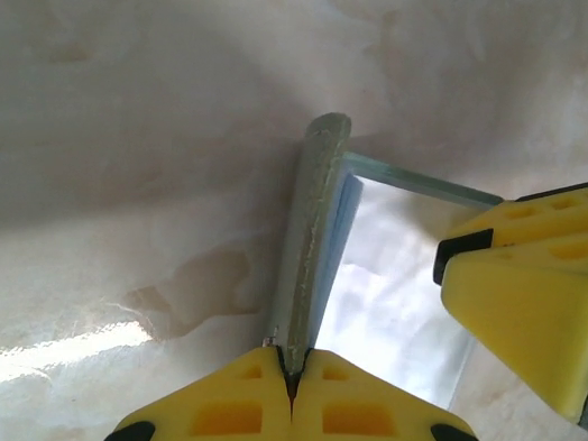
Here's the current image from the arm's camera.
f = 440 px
What's the range from the camera to the spot at pixel (315, 85)? Measure in mm.
142

distance camera the spot at pixel (540, 357)
Measure in mm.
96

I want to know how far the spot at pixel (503, 319) is from the camera. Measure in mm.
104

Hey, which is nearer the camera, the spot at pixel (14, 322) or the spot at pixel (190, 365)?
spot at pixel (14, 322)

Depth estimate for the spot at pixel (303, 111), please. Measure in mm.
143

How far does the camera sit from the spot at pixel (391, 36)? Measure in mm.
153

Please compute the straight-line distance between the spot at pixel (14, 322) and the spot at pixel (303, 111). Measure in mm.
103

